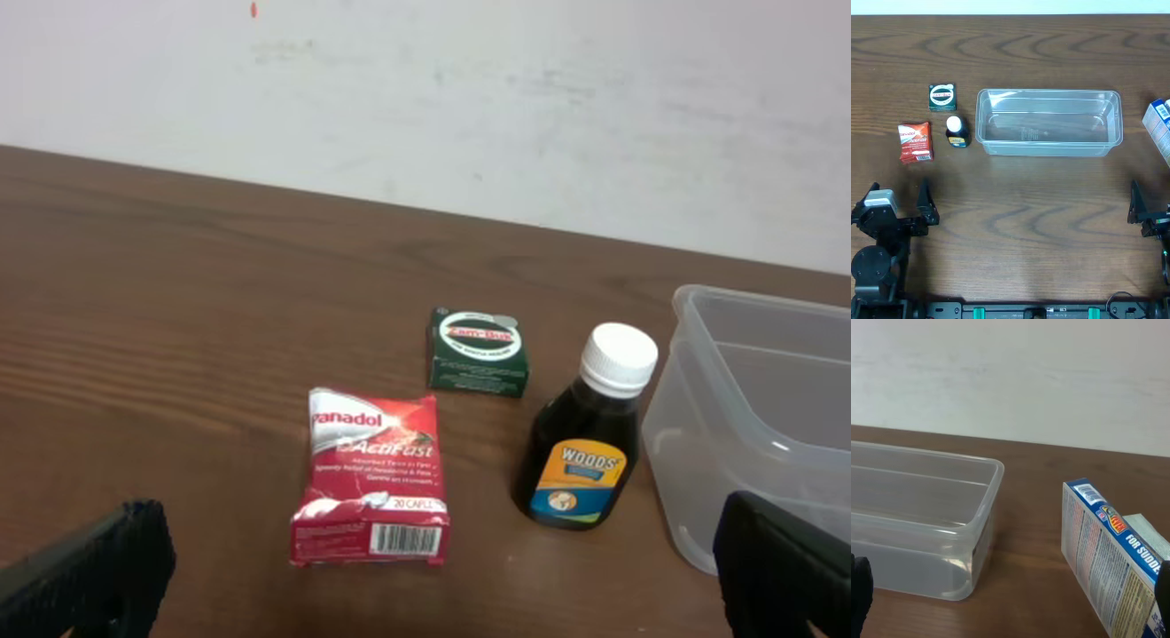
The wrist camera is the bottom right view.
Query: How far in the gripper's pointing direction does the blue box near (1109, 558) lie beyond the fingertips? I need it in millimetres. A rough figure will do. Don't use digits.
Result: One hundred thirteen millimetres.
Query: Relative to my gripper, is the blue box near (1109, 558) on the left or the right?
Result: Right.
